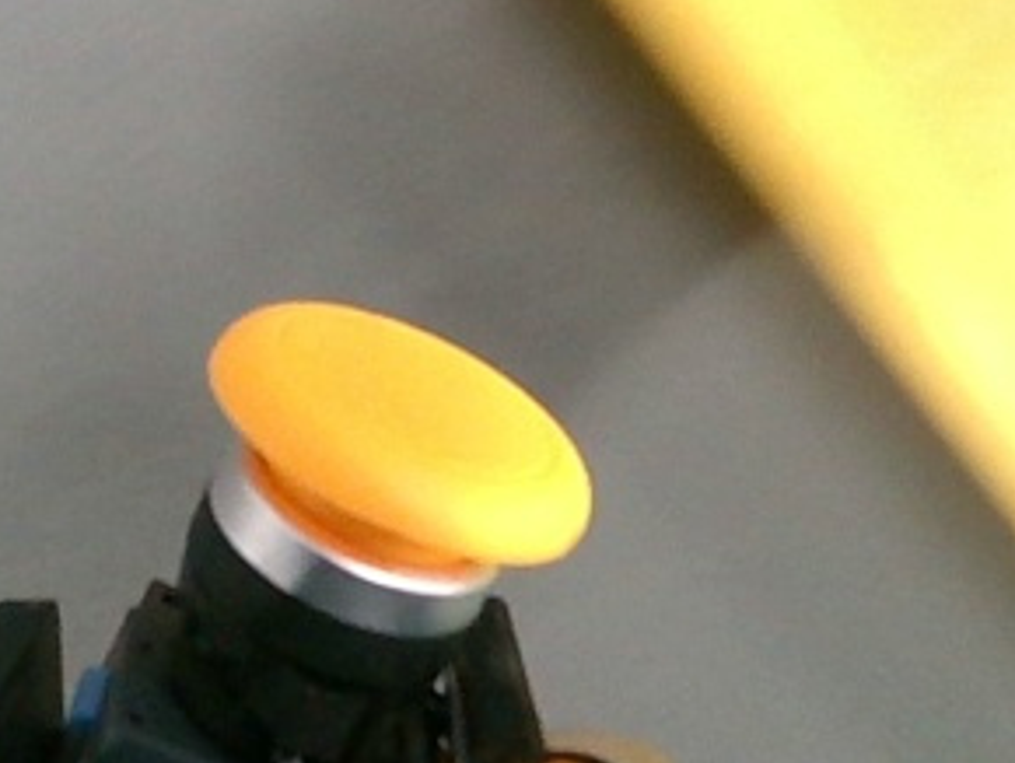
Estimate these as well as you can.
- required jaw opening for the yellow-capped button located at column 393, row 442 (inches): 1.7
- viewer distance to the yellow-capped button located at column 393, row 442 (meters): 0.138
